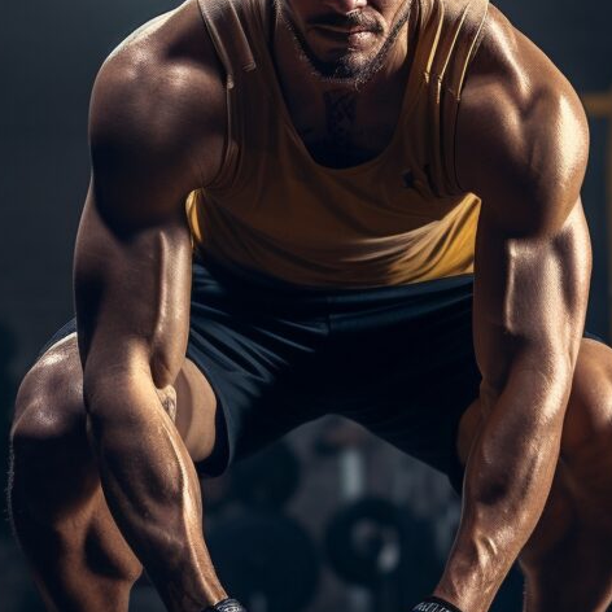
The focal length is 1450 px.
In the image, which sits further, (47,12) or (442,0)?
(47,12)

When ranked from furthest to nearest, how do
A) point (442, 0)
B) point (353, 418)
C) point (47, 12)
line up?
point (47, 12) > point (353, 418) > point (442, 0)

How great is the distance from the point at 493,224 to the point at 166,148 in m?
0.38

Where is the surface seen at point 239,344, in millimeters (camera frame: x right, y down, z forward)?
(-86, 49, 1865)

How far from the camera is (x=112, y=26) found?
675cm

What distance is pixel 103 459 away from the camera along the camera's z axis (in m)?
1.55

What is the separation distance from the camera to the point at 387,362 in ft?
6.15

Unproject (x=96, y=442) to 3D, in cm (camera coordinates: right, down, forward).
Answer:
(-22, 15, 155)

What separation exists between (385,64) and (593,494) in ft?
1.85

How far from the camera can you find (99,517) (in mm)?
1678

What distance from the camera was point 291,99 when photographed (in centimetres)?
165

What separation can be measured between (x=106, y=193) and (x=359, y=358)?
434 mm

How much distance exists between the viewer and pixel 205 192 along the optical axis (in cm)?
182

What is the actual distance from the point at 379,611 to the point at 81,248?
4.33 meters

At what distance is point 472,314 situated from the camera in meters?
1.76

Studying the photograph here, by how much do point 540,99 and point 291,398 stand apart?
1.75 ft

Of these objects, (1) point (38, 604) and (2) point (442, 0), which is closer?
(2) point (442, 0)

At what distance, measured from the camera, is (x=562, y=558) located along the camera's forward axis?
1731mm

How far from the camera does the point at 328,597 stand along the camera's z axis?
7.23 m

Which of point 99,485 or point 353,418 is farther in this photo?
point 353,418

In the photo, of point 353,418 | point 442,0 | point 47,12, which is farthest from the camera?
point 47,12

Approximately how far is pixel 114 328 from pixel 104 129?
0.22 m

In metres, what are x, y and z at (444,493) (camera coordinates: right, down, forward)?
(0.56, 0.76, 5.86)
